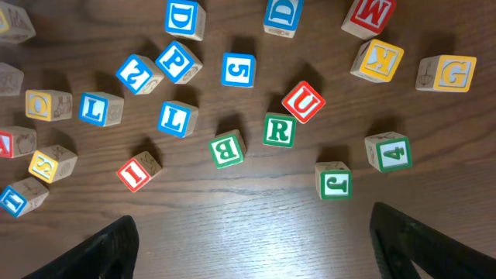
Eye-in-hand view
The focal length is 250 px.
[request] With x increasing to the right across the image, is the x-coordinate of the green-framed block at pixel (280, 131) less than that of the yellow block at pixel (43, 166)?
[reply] No
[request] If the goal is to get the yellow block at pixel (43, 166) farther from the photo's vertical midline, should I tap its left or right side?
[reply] Right
